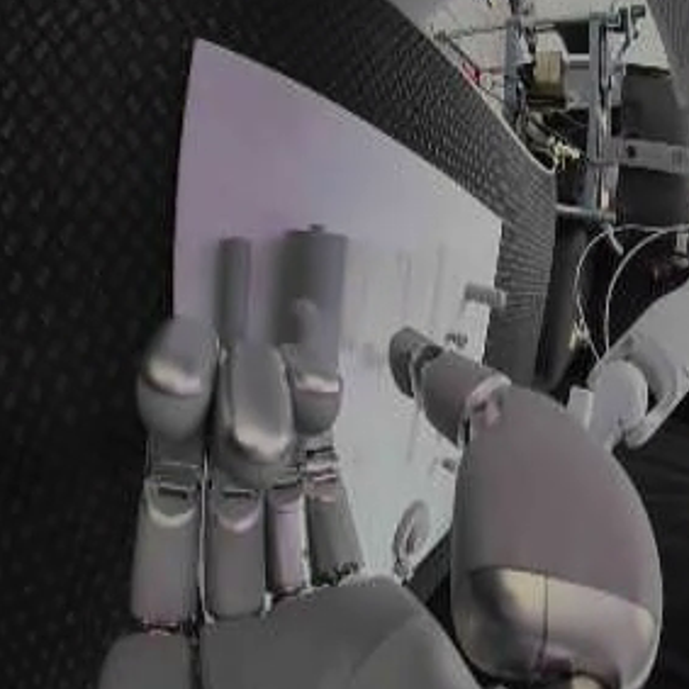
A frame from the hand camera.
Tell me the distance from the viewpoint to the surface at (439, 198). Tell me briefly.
From where the picture was taken, the surface at (439, 198) is about 268mm away.
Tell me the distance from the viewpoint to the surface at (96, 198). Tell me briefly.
From where the picture was taken, the surface at (96, 198) is about 109mm away.
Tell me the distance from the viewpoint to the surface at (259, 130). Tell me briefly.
From where the picture was taken, the surface at (259, 130) is about 150mm away.
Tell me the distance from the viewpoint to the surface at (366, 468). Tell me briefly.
From where the picture was taken, the surface at (366, 468) is about 261mm away.
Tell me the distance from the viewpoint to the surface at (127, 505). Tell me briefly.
From where the picture was taken, the surface at (127, 505) is about 134mm away.
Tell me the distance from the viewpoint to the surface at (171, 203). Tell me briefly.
From where the picture was taken, the surface at (171, 203) is about 131mm away.
